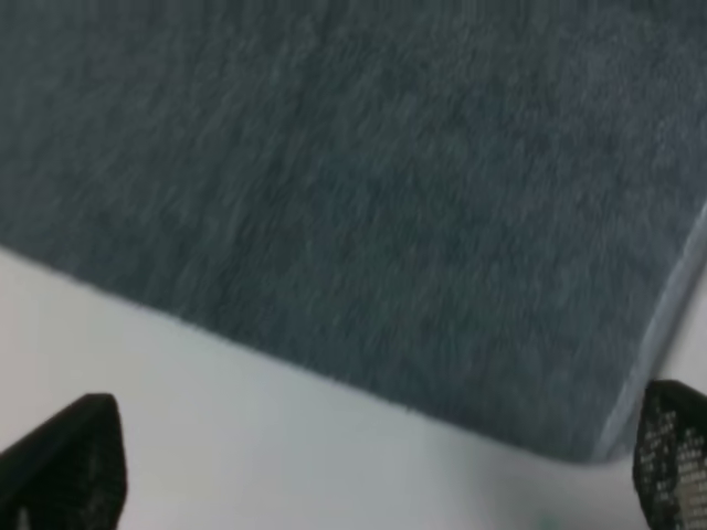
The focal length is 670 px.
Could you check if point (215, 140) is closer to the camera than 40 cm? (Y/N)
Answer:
Y
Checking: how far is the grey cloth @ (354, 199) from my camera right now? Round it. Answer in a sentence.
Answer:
The distance between the lens and the grey cloth @ (354, 199) is 24 cm.
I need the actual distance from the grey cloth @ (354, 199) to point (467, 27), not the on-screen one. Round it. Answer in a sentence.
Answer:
Measured in 3D, the distance from the grey cloth @ (354, 199) to point (467, 27) is 7 cm.
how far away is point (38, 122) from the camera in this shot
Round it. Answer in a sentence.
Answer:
Relative to the camera, point (38, 122) sits at a depth of 26 cm.
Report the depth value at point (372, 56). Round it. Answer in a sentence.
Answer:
Measured from the camera, point (372, 56) is 24 cm away.
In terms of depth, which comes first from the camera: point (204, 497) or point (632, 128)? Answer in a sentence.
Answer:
Between point (204, 497) and point (632, 128), the lens is nearest to point (632, 128).
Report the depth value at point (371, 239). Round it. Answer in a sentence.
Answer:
The range from the camera to point (371, 239) is 24 cm.
